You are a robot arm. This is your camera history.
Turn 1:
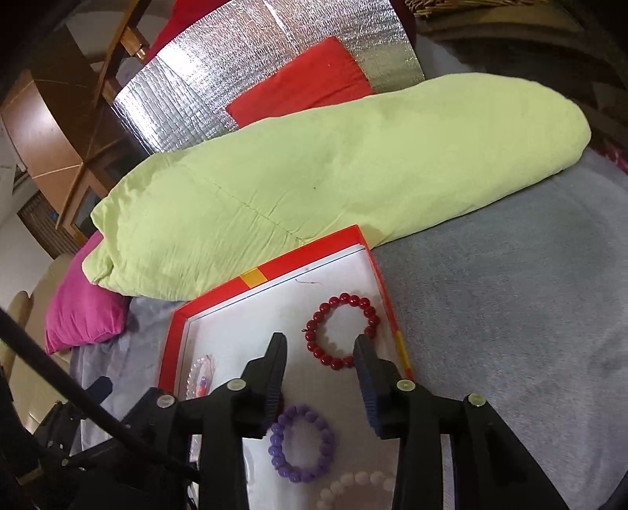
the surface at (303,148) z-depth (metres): 0.21
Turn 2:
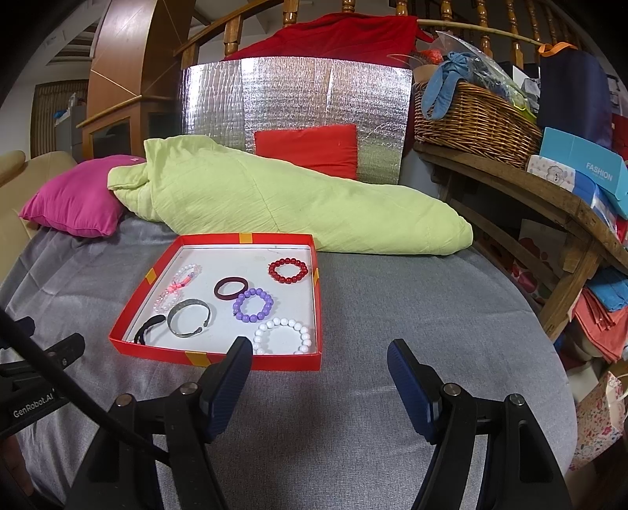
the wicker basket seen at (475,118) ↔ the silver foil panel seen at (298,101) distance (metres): 0.68
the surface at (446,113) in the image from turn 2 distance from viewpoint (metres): 0.51
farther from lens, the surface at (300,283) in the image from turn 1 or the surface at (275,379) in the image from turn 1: surface at (300,283) in the image from turn 1
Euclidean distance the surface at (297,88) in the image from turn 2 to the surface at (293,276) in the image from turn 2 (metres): 0.86
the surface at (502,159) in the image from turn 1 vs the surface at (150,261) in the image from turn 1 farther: surface at (150,261) in the image from turn 1
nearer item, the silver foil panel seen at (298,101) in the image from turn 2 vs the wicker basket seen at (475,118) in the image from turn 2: wicker basket
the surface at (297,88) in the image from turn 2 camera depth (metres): 0.76
